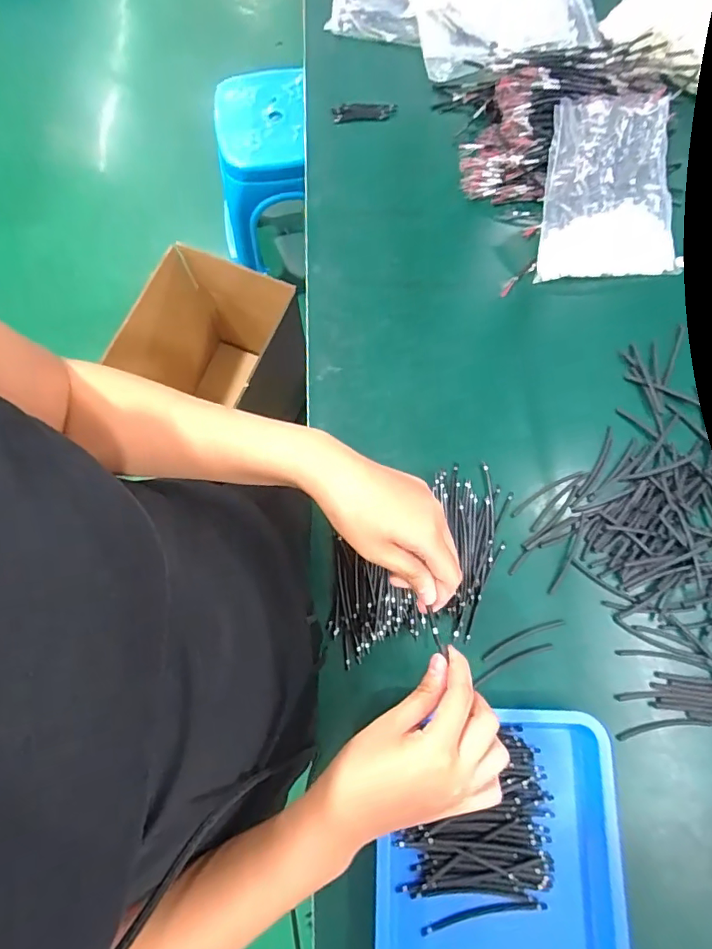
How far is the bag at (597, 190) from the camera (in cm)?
75.0
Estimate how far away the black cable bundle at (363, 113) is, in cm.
85.3
